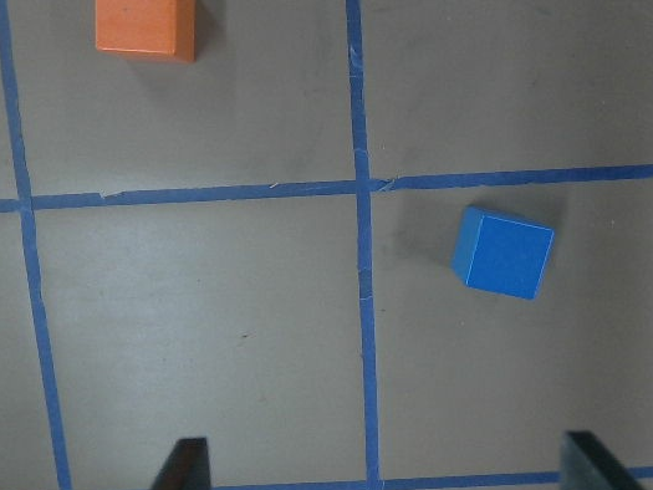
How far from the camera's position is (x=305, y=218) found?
0.421 metres

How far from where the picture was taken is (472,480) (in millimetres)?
459

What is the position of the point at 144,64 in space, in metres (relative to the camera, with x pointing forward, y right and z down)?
(0.403, -0.126, -0.126)

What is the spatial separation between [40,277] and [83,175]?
85mm

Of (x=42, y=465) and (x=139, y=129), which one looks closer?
(x=139, y=129)

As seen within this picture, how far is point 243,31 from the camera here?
0.397m

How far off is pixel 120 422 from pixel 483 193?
0.327m

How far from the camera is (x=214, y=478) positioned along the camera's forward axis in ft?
1.516

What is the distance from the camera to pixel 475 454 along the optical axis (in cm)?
45.4

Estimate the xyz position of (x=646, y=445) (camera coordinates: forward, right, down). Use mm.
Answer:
(450, 251, 158)

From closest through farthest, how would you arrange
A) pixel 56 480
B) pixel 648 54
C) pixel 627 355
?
pixel 648 54
pixel 627 355
pixel 56 480

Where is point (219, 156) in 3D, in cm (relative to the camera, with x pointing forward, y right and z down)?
(41.4, -7.6, -6.3)

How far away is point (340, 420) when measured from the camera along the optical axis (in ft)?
1.479

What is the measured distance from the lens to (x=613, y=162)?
0.409 metres

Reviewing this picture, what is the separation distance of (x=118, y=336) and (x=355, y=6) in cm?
29.5

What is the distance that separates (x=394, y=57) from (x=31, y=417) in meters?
0.386

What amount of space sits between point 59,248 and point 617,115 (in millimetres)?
413

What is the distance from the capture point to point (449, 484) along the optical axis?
0.460 meters

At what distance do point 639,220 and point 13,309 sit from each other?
0.469 meters

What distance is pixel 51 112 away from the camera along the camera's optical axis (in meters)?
0.410

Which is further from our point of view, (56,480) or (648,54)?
(56,480)

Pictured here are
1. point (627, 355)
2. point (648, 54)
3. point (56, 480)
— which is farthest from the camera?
point (56, 480)
